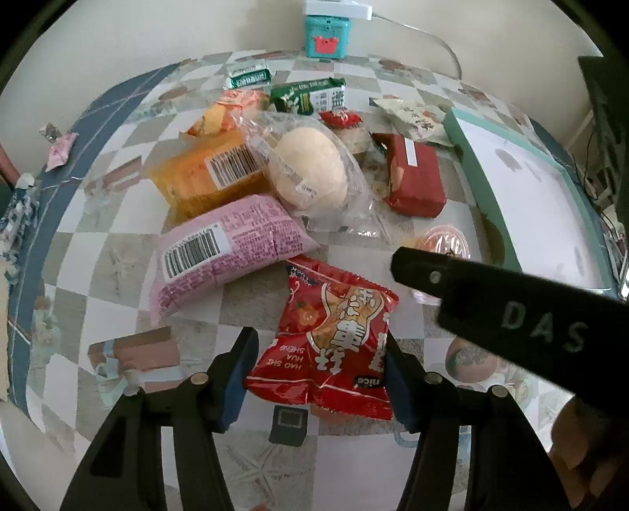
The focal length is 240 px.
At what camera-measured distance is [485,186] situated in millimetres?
170

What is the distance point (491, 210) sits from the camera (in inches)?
6.53

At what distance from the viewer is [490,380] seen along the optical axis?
5.20 inches

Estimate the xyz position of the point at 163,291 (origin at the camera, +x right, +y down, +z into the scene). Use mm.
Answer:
(-81, 11, 112)

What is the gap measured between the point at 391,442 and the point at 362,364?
7.4cm

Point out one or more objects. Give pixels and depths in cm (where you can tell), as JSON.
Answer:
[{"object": "red peanut packet", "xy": [334, 346], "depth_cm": 9.9}, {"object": "teal box", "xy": [326, 35]}, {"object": "orange cake", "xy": [212, 173], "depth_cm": 14.1}, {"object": "dark red packet", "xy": [416, 177], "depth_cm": 16.2}, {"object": "small pink candy", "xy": [59, 149]}, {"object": "pink packet", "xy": [223, 251], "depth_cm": 12.0}]

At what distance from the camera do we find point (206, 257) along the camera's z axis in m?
0.118

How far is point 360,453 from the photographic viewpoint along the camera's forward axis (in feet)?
0.370

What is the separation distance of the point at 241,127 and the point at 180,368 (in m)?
0.156

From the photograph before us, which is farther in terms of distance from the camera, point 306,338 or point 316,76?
point 316,76

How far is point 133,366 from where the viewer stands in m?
0.124

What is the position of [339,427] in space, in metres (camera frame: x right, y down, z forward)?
(0.015, 0.092, 0.120)

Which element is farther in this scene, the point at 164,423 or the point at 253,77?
the point at 253,77

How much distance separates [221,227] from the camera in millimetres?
126

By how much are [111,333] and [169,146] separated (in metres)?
0.195

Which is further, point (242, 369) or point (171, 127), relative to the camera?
point (171, 127)

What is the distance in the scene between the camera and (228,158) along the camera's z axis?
5.64 inches

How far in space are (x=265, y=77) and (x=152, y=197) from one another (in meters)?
0.230
